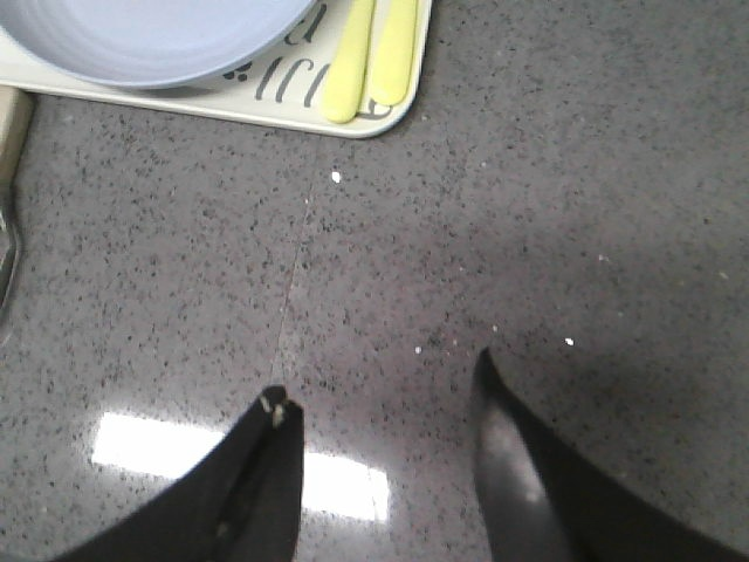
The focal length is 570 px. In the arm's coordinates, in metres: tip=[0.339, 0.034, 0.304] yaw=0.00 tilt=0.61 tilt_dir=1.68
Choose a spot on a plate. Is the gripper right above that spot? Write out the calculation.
Plate: pixel (125, 43)
Spot straight below the gripper: (413, 417)
Offset right in the image ≈ -0.165 m
Offset up in the image ≈ 0.221 m
Image right, in the arm's axes = (cos(yaw), sin(yaw)) = (cos(0.00), sin(0.00)) = (1.000, 0.000)
Image up, in the arm's axes = (-sin(yaw), cos(yaw)) = (0.000, 1.000)
Move = offset right × image right + offset up × image up = -0.165 × (1.000, 0.000) + 0.221 × (0.000, 1.000) = (-0.165, 0.221) m
Goal = tip + move = (0.339, 0.034) + (-0.165, 0.221) = (0.174, 0.255) m
Distance to move = √((-0.165)² + 0.221²) = 0.276 m
Lined up (within 0.02 m)? 0.276 ≥ 0.02, so no
